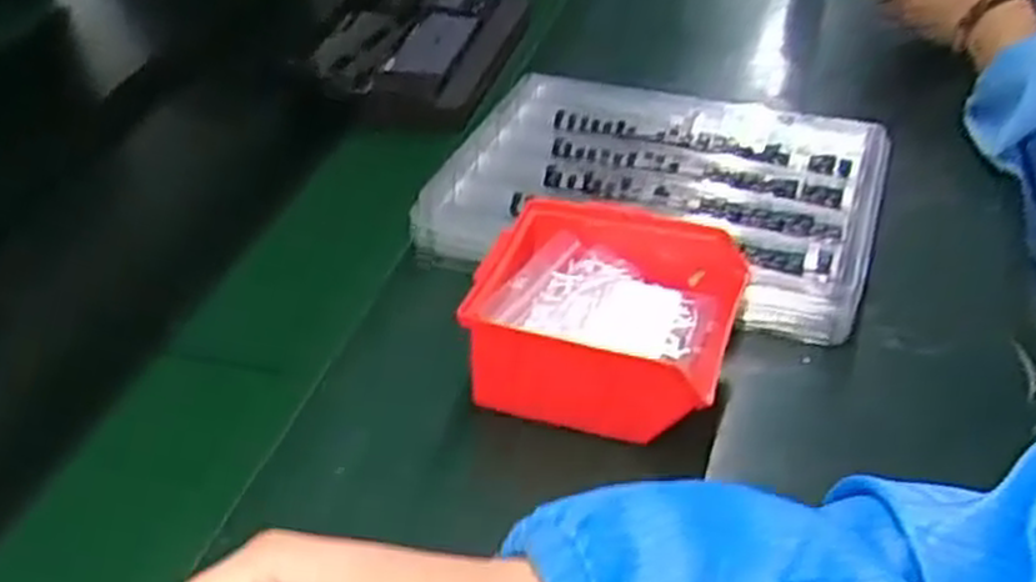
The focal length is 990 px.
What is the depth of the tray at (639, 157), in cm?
68.7
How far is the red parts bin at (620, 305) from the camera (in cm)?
56.7
